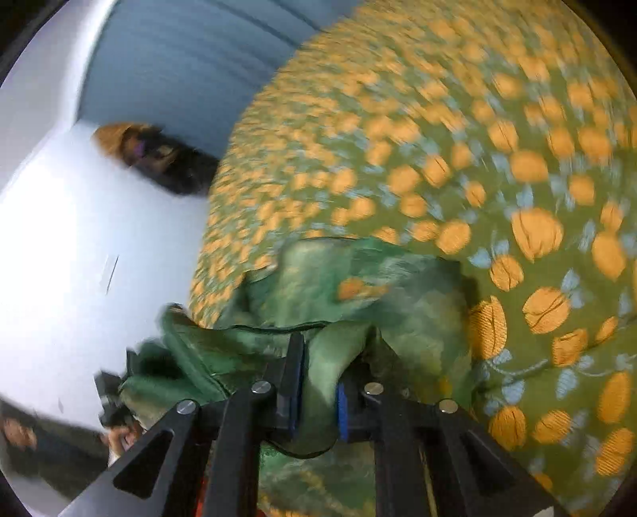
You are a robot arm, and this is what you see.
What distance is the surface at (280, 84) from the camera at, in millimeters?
about 988 mm
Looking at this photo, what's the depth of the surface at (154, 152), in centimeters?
about 169.1 cm
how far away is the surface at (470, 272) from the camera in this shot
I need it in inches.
about 6.6 in
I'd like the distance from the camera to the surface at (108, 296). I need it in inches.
about 55.5 in
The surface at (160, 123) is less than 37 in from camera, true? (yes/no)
no
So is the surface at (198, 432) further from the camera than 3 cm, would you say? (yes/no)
yes
